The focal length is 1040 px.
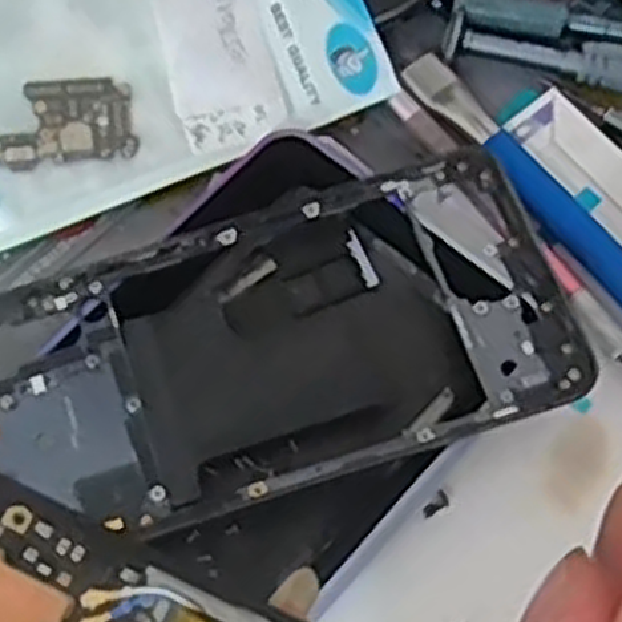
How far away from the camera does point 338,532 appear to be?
0.257m

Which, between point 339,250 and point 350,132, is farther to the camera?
point 350,132

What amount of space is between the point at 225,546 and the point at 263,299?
0.067 m

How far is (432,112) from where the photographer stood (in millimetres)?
312

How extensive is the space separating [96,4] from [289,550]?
0.163 m

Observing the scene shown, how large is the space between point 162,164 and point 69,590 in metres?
0.187

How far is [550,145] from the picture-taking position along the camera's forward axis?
31.3 centimetres

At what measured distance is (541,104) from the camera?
1.042 feet

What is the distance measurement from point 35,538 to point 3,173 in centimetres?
18.0

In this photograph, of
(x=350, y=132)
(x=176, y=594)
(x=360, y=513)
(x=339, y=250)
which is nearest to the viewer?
(x=176, y=594)

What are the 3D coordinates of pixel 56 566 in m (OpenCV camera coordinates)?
(-0.033, 0.034, 0.134)

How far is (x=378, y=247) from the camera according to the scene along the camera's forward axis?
289 millimetres

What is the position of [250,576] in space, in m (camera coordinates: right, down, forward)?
(-0.015, 0.065, 0.254)

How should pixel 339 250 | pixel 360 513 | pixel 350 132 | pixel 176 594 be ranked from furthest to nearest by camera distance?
pixel 350 132 > pixel 339 250 > pixel 360 513 > pixel 176 594

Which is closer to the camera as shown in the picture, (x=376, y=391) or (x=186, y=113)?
(x=376, y=391)

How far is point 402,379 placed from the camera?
0.275 metres

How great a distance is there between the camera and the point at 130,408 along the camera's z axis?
0.261 meters

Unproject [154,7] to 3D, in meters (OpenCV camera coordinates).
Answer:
(-0.045, -0.088, 0.302)

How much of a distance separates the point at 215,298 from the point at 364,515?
0.227 feet

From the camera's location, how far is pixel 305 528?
10.21 inches

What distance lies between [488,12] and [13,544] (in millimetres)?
246

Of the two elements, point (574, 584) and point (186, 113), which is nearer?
point (574, 584)

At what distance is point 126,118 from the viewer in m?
0.300
